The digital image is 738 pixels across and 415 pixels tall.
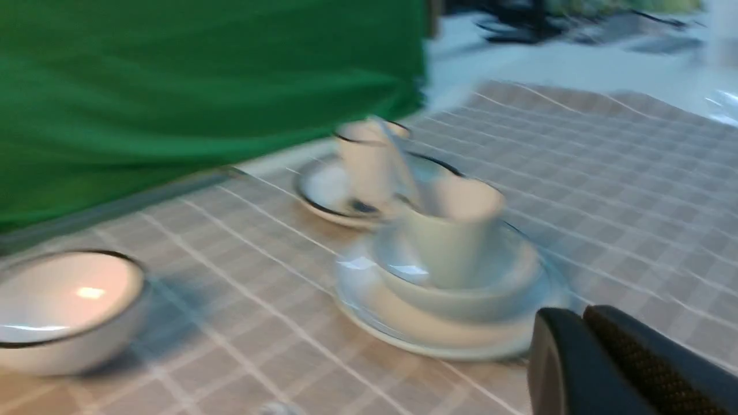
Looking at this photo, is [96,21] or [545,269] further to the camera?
[96,21]

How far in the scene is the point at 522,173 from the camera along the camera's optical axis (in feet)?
2.14

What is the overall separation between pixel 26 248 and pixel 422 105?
633mm

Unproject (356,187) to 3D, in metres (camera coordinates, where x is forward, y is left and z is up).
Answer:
(0.555, 0.016, 0.028)

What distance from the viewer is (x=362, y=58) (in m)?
0.81

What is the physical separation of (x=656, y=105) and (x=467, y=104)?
0.997 ft

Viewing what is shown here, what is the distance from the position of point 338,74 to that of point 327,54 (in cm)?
3.5

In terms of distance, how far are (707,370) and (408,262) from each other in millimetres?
344

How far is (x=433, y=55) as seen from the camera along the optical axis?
1.33 meters

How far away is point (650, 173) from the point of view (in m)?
0.65

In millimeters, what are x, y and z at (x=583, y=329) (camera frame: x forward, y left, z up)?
(102, -42, -23)

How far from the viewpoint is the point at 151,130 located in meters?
0.61

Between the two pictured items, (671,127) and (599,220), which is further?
(671,127)

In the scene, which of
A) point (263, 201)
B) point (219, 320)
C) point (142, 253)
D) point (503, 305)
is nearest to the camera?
point (503, 305)

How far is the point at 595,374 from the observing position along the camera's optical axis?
8.9 centimetres

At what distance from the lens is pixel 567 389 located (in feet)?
0.28

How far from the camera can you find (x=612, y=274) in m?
0.45

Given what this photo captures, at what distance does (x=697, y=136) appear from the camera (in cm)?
75.8

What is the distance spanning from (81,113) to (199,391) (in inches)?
14.34

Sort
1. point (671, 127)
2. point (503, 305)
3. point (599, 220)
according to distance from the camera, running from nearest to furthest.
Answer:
point (503, 305)
point (599, 220)
point (671, 127)

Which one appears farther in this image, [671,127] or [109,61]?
[671,127]

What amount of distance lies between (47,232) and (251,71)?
1.005 feet

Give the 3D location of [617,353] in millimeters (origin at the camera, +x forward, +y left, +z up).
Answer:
(96, -45, -26)
